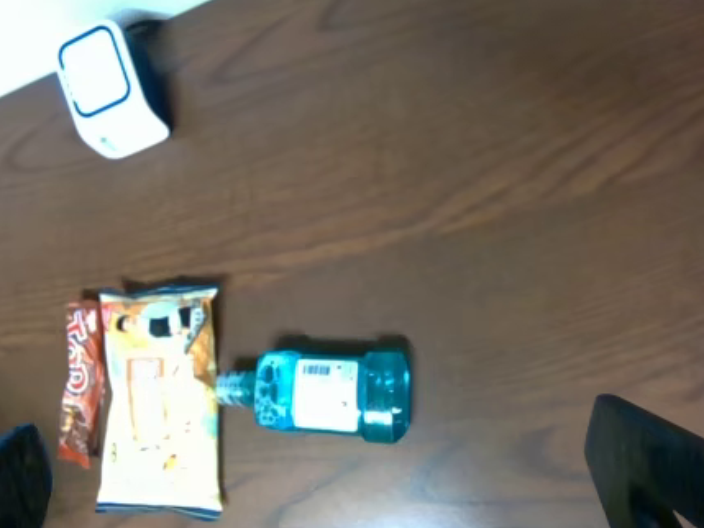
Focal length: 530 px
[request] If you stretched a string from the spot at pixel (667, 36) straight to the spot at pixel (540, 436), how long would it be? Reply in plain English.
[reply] Somewhere around 14.2 in.
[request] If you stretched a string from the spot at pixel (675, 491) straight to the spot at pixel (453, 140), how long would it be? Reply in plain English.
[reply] Somewhere around 18.6 in.
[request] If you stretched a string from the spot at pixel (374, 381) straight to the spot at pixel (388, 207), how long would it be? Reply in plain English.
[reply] Somewhere around 6.6 in.
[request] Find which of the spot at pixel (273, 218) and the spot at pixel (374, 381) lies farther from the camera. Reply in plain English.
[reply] The spot at pixel (273, 218), by depth.
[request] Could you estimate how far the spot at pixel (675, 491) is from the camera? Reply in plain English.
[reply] It's 2.7 in away.
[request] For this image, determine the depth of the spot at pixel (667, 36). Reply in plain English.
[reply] I'd estimate 19.2 in.
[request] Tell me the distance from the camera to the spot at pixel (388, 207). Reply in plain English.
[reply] The camera is 20.4 in from the spot at pixel (388, 207).
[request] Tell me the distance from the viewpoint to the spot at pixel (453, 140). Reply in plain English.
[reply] Estimated at 20.3 in.
